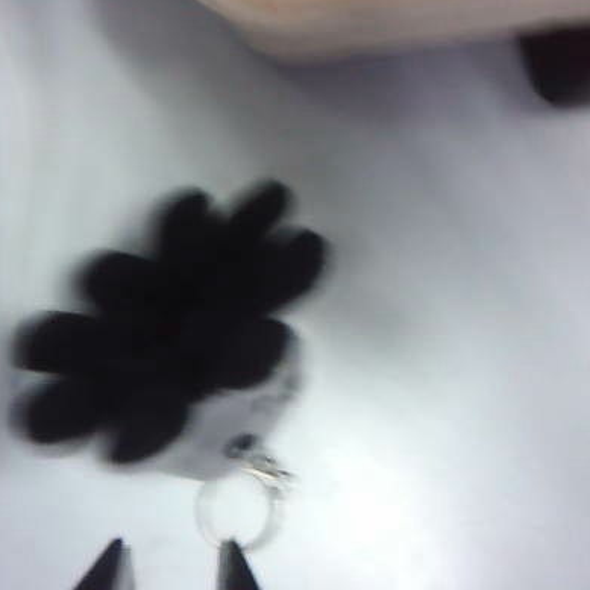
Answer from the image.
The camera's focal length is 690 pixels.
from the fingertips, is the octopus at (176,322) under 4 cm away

no

